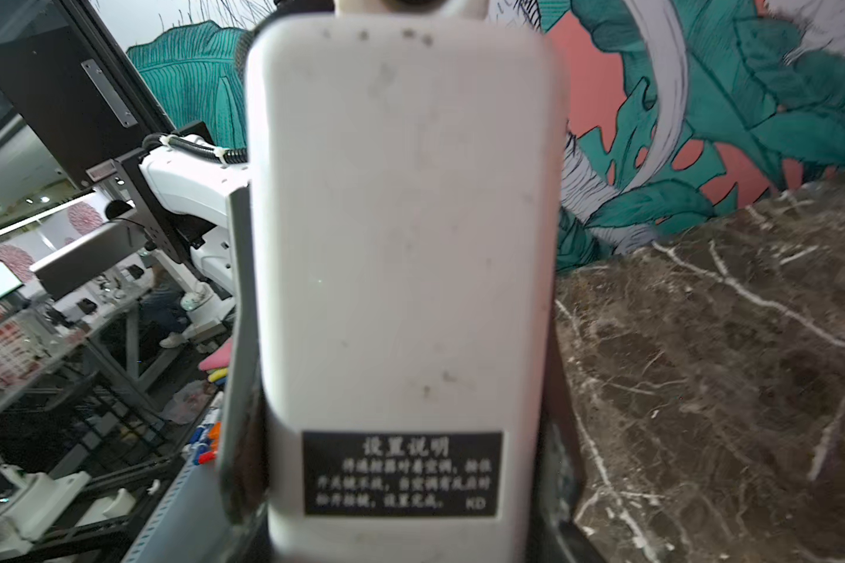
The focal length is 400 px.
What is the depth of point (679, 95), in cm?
55.0
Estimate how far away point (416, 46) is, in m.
0.06
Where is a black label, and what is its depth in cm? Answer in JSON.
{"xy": [368, 474], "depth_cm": 7.4}
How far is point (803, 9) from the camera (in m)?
0.49
